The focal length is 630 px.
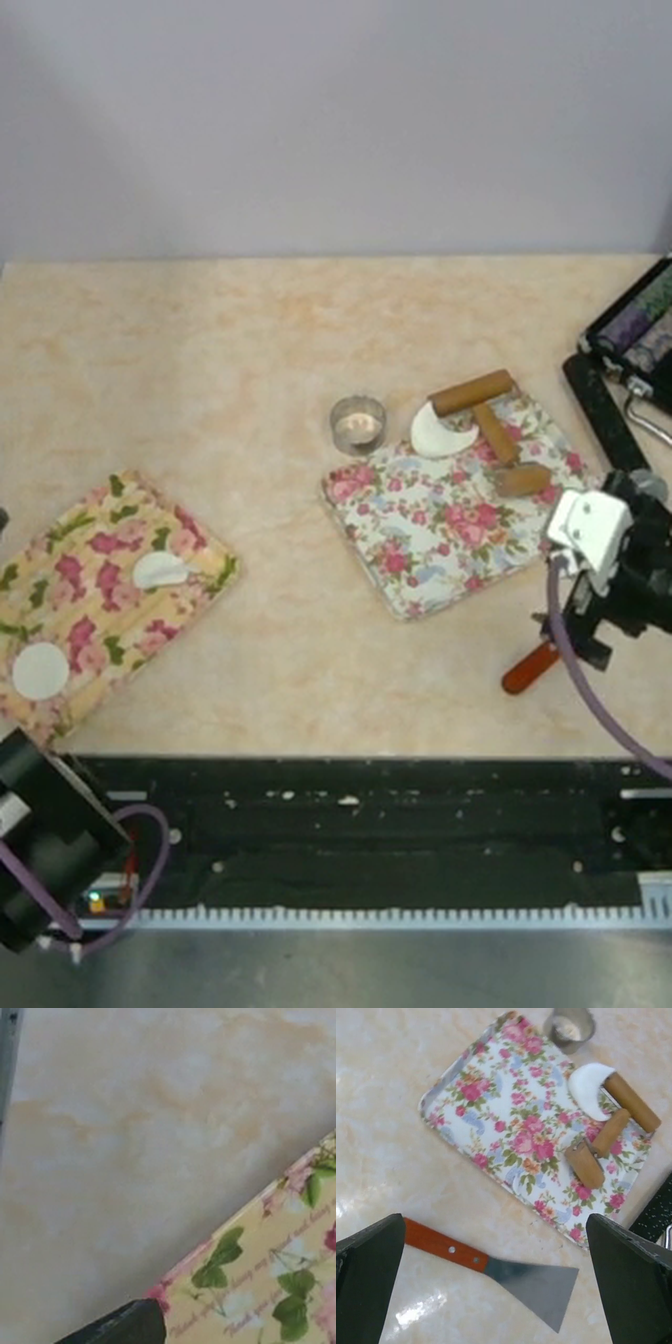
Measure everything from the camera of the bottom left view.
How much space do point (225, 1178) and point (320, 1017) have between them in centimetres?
10.3

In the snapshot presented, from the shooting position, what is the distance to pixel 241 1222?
12.49 inches

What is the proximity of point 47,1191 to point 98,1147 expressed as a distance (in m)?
0.032

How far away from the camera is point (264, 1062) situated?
0.335 metres

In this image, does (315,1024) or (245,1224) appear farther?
(315,1024)

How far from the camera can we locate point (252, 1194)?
12.71 inches

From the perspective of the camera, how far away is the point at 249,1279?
311mm

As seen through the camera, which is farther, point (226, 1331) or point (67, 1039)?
point (67, 1039)

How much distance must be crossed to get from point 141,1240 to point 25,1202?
56mm

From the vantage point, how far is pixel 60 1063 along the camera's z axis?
0.338m

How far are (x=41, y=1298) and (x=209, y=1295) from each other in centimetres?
7.8

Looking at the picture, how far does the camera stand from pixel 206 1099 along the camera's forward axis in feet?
1.091

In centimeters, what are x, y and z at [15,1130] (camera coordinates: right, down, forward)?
(-7.0, -2.1, 33.2)

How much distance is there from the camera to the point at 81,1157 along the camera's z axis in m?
0.329

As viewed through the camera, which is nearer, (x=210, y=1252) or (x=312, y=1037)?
(x=210, y=1252)

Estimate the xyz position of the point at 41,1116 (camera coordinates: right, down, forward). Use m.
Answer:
(-0.058, -0.028, 0.333)

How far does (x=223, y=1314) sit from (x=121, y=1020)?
15.7 cm

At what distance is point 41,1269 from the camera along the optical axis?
1.048 feet

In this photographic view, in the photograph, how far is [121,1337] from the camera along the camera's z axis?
126 millimetres

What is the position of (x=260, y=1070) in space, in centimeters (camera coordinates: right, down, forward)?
(4.9, -5.5, 33.4)

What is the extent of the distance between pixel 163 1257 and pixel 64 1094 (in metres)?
0.093
